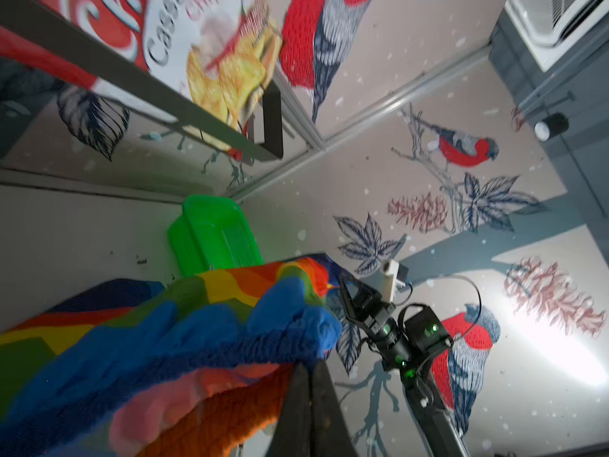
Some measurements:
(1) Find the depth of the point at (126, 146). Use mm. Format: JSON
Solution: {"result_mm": 513}
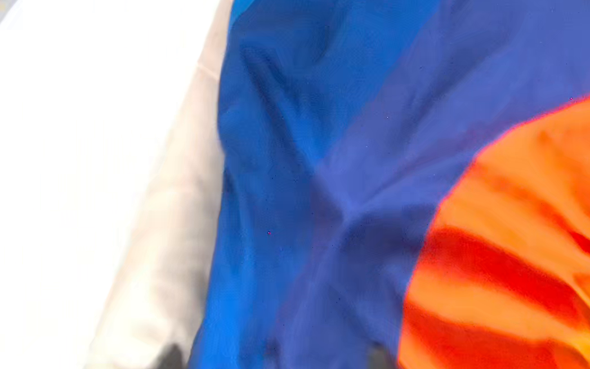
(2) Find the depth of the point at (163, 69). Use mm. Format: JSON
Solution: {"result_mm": 208}
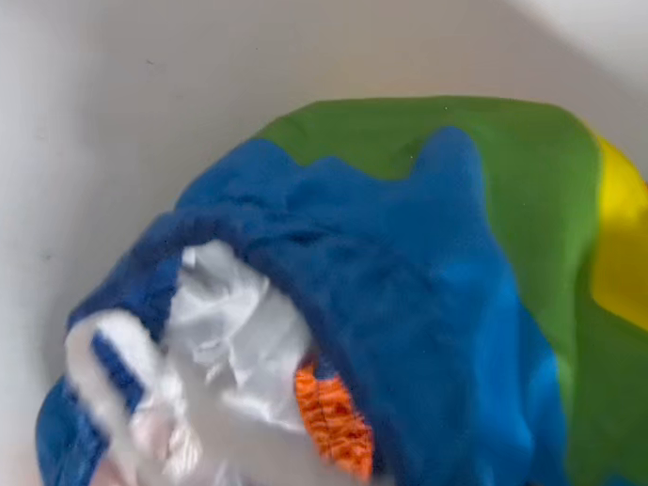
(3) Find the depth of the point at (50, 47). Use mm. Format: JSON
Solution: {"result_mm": 184}
